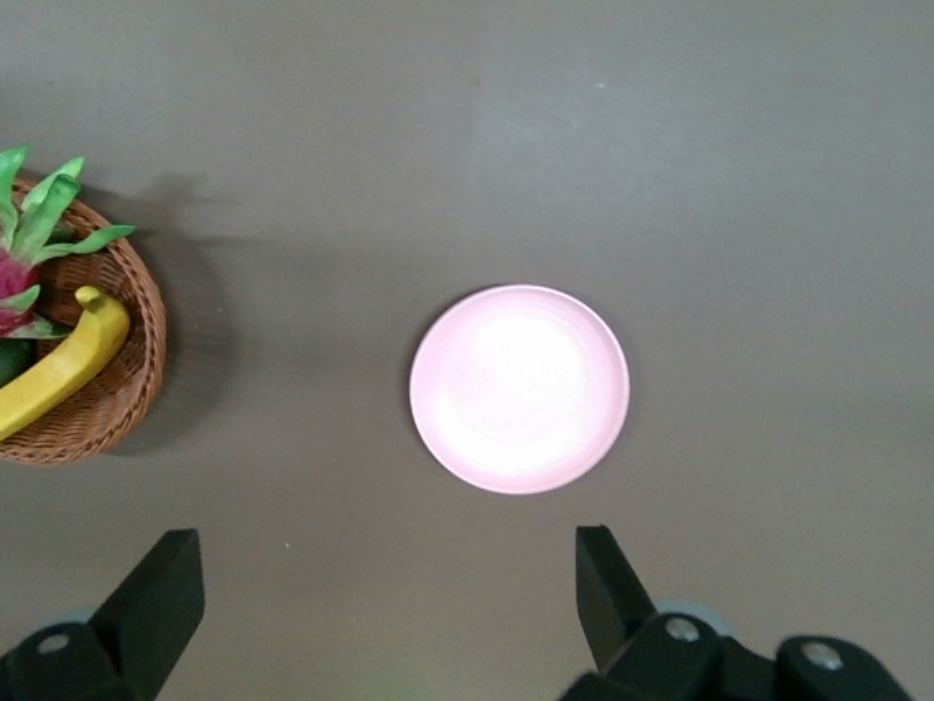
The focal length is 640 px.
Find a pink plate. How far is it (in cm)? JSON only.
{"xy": [520, 371], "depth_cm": 58.7}
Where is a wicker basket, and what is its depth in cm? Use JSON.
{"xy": [101, 413], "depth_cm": 57.6}
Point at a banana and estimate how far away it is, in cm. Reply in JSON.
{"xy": [86, 351], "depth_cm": 54.4}
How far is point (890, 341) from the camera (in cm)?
58.1
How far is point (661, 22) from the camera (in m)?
0.538
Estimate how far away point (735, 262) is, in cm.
57.2
